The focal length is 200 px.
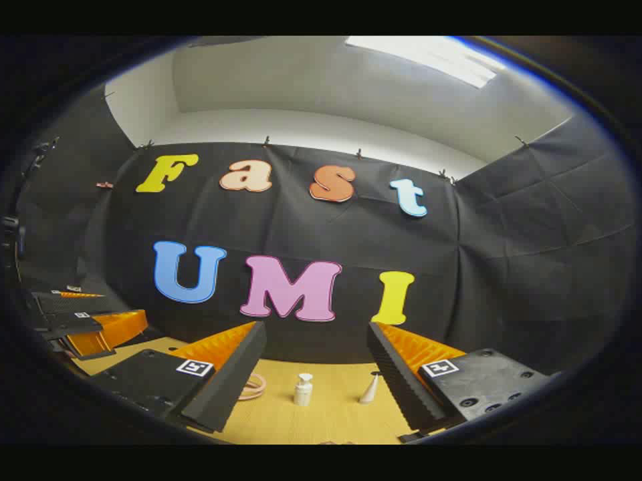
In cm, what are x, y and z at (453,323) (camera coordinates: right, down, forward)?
(67.7, 45.1, 76.2)

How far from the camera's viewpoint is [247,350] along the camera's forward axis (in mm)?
94

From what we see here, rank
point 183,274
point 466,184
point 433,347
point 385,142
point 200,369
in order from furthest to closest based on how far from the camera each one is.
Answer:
point 385,142
point 466,184
point 183,274
point 433,347
point 200,369

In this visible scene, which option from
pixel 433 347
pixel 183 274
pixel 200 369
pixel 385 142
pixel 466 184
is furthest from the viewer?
pixel 385 142

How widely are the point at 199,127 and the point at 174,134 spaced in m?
0.193

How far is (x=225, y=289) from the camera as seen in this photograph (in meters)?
0.694

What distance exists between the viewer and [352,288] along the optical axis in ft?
2.505

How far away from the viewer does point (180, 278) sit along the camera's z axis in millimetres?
666

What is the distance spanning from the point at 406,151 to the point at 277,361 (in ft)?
5.742

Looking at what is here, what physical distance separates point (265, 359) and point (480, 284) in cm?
106.3

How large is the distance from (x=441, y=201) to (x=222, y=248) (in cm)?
112.6

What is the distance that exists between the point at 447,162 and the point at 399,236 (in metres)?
1.247

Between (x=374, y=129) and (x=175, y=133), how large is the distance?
5.011ft

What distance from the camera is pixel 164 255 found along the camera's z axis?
651 mm

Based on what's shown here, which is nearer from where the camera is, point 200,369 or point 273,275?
point 200,369

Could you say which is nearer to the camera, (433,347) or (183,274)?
(433,347)

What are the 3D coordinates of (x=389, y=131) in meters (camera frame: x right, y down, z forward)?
(0.596, -1.088, 1.417)

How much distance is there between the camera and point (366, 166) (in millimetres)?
968

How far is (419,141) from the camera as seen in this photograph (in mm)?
1443

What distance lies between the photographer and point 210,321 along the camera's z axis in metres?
0.656

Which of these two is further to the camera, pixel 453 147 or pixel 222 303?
pixel 453 147

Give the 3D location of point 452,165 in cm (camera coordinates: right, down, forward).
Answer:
(118.3, -80.4, 137.9)

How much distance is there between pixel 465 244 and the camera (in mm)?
849
